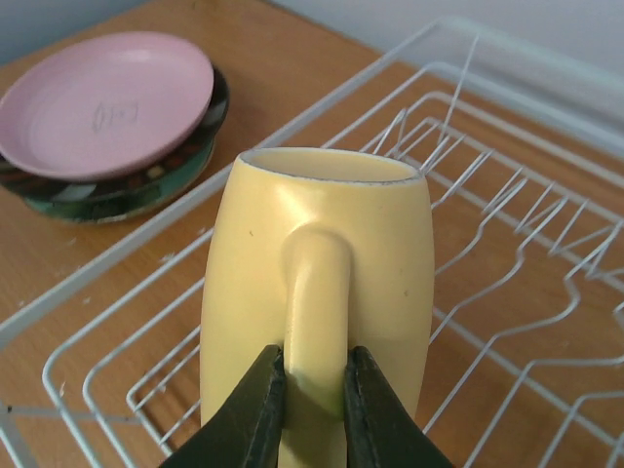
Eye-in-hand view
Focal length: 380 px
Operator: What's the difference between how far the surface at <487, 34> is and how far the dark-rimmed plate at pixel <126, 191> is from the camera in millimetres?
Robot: 114 mm
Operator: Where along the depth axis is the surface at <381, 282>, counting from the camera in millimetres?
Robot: 99 mm
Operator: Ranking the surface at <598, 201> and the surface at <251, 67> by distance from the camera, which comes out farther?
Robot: the surface at <251, 67>
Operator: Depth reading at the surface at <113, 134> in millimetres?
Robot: 356 mm
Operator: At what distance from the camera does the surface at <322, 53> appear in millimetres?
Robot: 507 mm
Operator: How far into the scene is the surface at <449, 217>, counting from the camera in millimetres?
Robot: 348 mm
